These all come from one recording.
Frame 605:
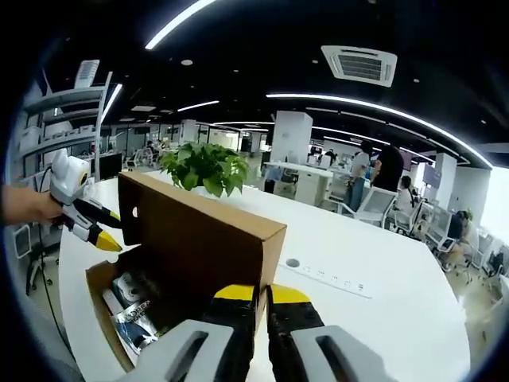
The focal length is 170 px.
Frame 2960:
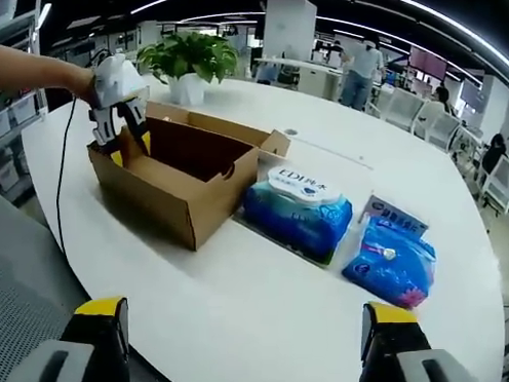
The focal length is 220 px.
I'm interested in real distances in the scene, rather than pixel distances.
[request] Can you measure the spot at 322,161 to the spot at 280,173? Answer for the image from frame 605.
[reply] Best guess: 7 feet.
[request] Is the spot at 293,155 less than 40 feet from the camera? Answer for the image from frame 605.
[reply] yes
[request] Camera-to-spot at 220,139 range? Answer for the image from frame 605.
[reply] The spot at 220,139 sits about 18 feet away.
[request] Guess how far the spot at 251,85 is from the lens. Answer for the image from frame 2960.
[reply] Approximately 4 feet.
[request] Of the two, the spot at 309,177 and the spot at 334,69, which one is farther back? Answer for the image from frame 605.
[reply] The spot at 309,177 is more distant.
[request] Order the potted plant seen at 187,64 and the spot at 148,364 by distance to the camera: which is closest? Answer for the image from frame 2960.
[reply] The spot at 148,364, I think.
